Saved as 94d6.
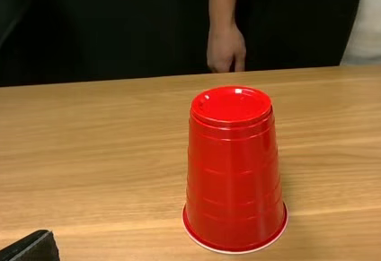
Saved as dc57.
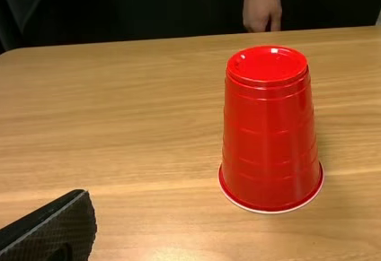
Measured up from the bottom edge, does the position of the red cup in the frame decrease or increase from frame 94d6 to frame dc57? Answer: increase
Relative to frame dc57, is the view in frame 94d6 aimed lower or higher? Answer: higher
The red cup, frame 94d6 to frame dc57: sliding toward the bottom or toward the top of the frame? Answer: toward the top
